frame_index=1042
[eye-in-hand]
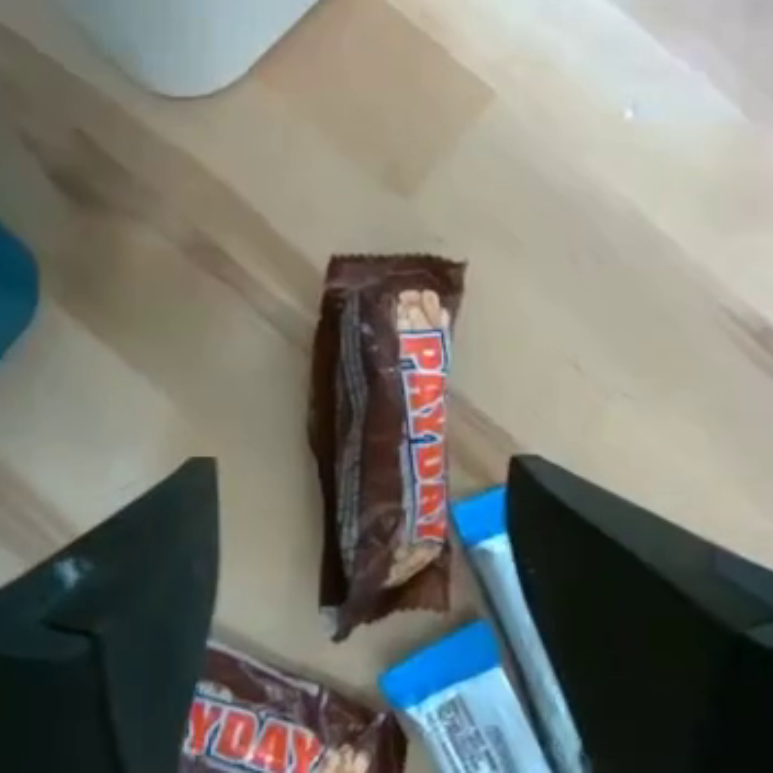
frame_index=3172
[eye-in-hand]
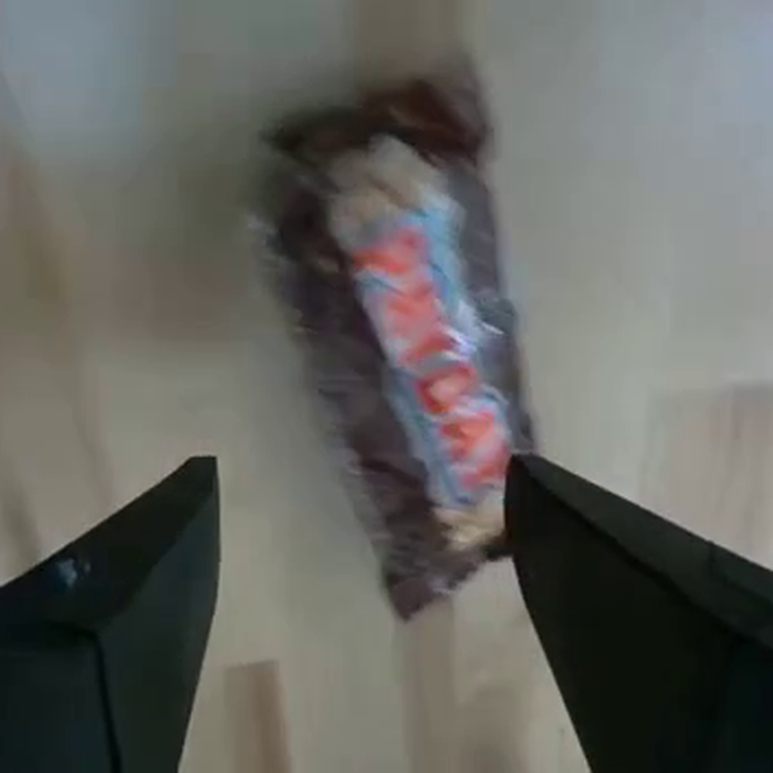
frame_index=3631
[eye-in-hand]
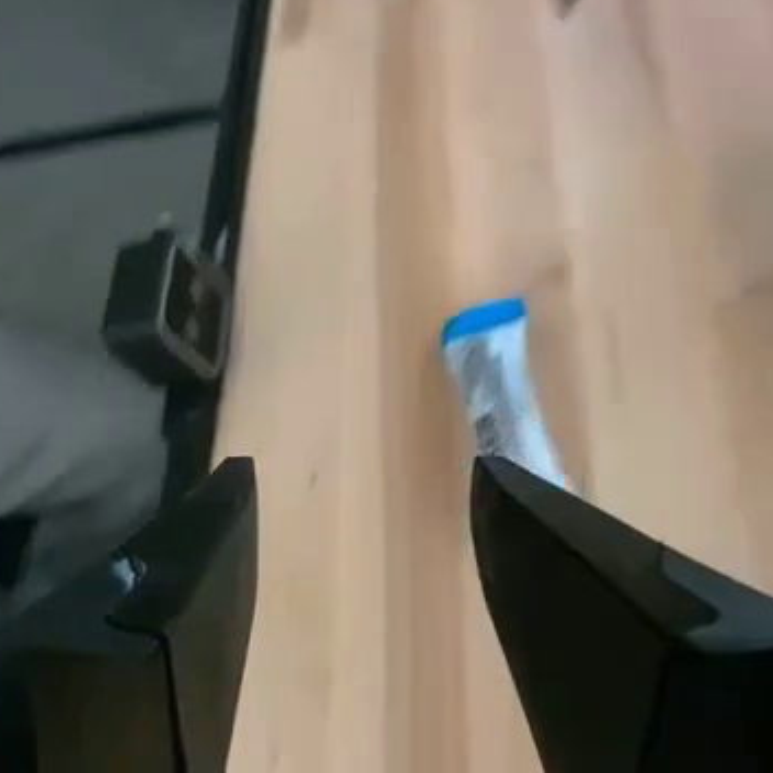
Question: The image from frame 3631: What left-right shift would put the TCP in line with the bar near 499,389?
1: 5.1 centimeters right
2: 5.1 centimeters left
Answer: 1: 5.1 centimeters right

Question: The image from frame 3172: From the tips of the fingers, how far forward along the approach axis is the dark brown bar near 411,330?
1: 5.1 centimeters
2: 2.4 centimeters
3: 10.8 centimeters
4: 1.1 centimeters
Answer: 2: 2.4 centimeters

